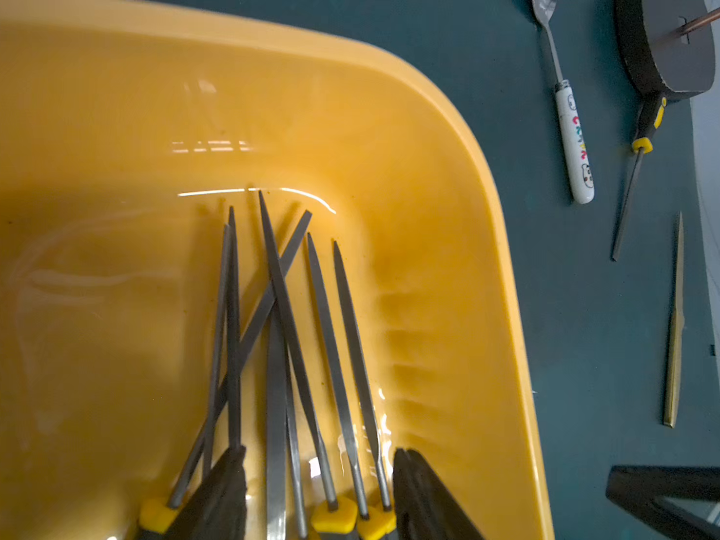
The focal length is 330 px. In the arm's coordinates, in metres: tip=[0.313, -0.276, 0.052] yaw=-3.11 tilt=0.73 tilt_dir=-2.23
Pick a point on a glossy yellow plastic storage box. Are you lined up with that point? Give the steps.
Glossy yellow plastic storage box: at (70, 132)
Going straight down, the gripper lands at: (279, 431)
Gap right in the picture ~ -0.064 m
Gap up in the picture ~ 0.085 m
Picture right, in the arm's axes = (cos(yaw), sin(yaw)) = (cos(-3.11), sin(-3.11)) = (-1.000, -0.032)
Picture up, in the arm's axes = (-sin(yaw), cos(yaw)) = (0.032, -1.000)
Move = gap right * picture right + gap up * picture up = -0.064 * (-1.000, -0.032) + 0.085 * (0.032, -1.000) = (0.067, -0.083) m
Goal = tip + move = (0.313, -0.276) + (0.067, -0.083) = (0.380, -0.359) m
Distance to move = sqrt(0.067**2 + (-0.083)**2) = 0.107 m
Lined up (within 0.02 m)? 0.107 >= 0.02, so no
